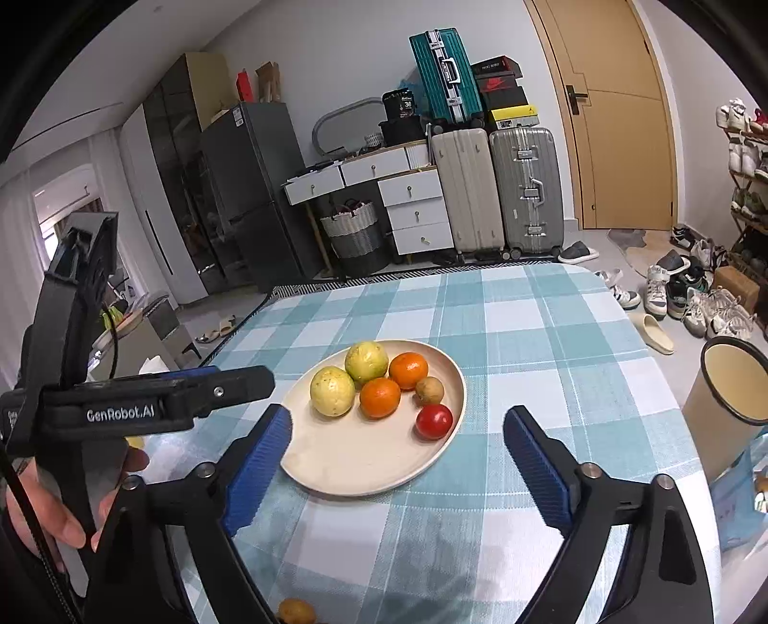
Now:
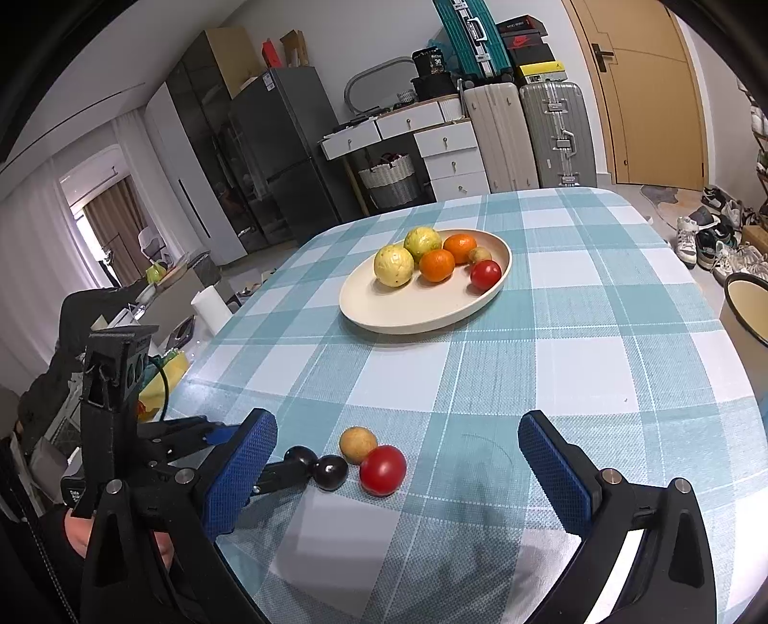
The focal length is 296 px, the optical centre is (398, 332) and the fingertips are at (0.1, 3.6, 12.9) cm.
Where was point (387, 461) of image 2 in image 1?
out of view
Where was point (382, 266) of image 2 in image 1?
[318, 398]
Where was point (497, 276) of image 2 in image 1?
[447, 427]
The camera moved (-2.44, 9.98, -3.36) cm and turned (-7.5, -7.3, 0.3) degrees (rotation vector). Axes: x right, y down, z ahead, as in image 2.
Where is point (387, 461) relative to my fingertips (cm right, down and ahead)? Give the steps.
Same point in image 1: out of view, so can't triangulate
Depth by eye ≈ 16.0 cm
Right of the camera ≈ -0.6 cm
Down from the camera ≈ 7.4 cm
Offset = (right, down, depth) − fingertips = (-0.6, 7.4, 16.0) − (0.1, 3.6, 12.9) = (-0.7, 3.8, 3.1) cm
Between the fingers? no
